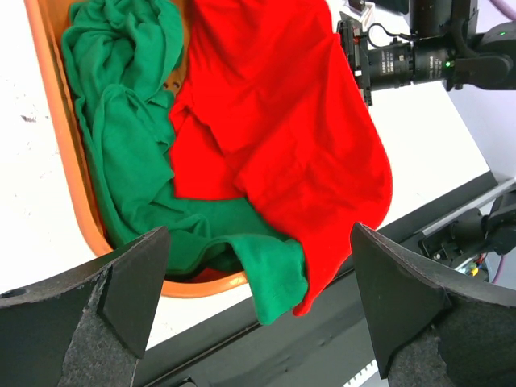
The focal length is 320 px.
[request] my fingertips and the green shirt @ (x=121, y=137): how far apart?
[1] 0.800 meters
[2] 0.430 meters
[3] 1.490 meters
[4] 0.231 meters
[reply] [4] 0.231 meters
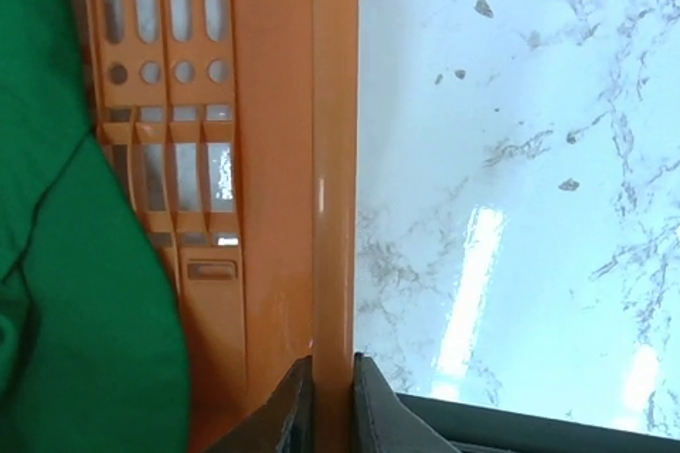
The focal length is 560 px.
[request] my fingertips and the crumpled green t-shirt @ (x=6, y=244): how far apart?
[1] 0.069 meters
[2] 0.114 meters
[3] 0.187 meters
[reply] [3] 0.187 meters
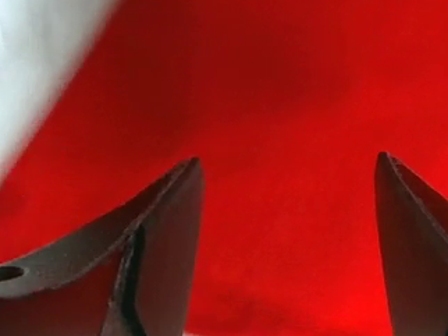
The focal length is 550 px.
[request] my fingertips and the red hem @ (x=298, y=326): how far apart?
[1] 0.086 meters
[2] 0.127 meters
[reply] [1] 0.086 meters
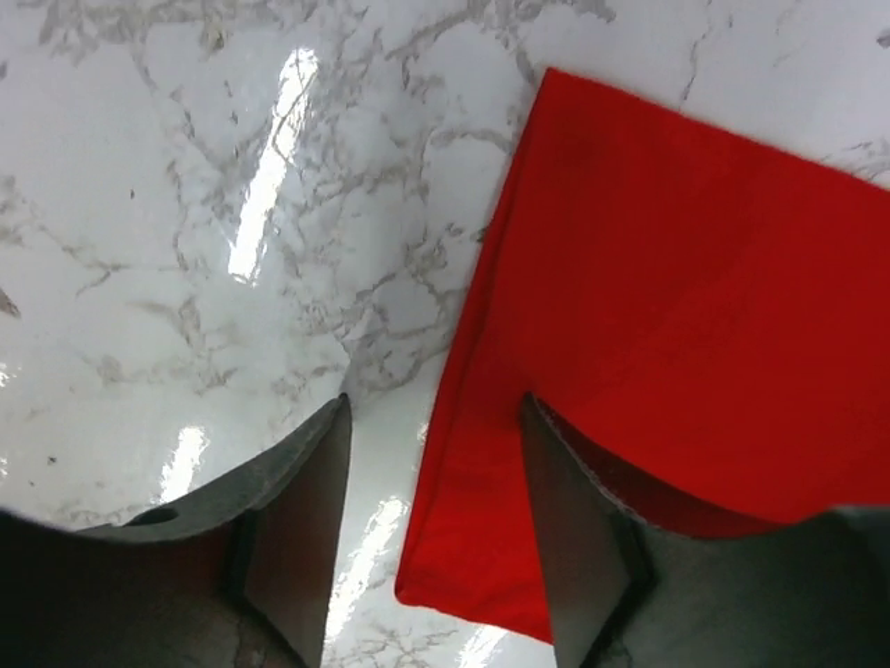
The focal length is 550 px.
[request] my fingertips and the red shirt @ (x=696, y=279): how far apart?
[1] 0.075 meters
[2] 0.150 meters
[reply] [1] 0.075 meters
